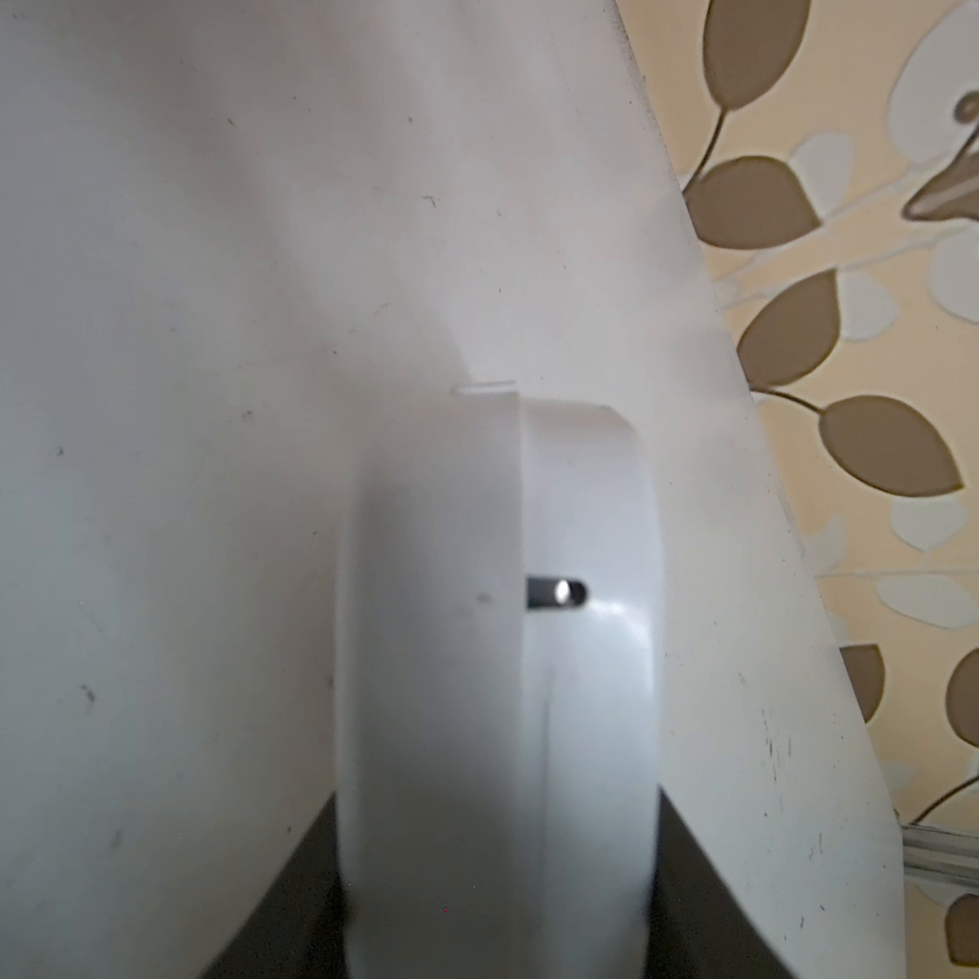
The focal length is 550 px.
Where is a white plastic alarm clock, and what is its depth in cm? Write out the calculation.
Location: (497, 635)
Opposite edges: (336, 681), (658, 681)
Size in pixels = 658 - 336 = 322 px
Physical size ≈ 3.8 cm
Distance from the camera = focal length · physical size / size in pixels = 550 · 3.8 / 322 = 6.5 cm
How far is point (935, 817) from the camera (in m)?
0.585
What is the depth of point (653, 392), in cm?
35.5
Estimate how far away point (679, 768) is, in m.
0.278
